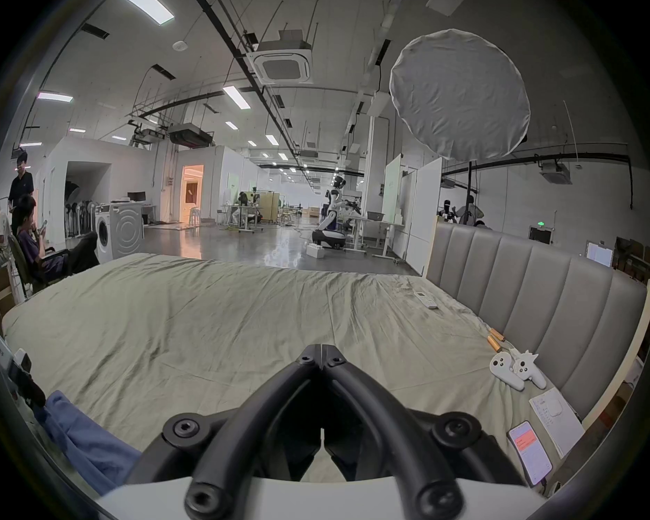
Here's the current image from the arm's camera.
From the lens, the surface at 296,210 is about 689.9 cm away.
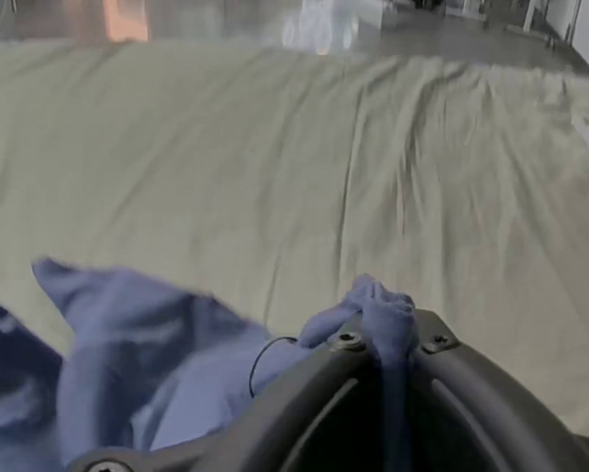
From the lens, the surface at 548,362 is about 28.7 cm away.
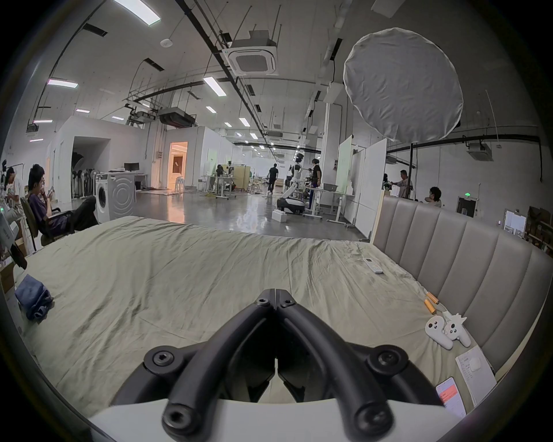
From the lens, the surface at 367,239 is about 252.4 cm away.
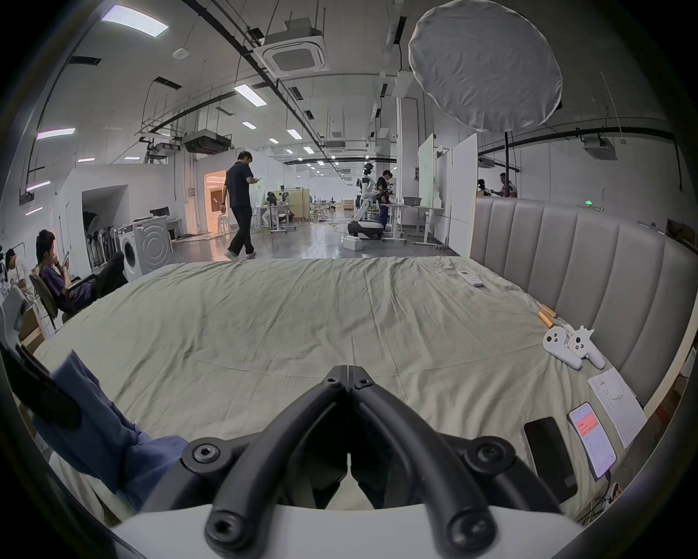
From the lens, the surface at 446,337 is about 42.7 cm away.
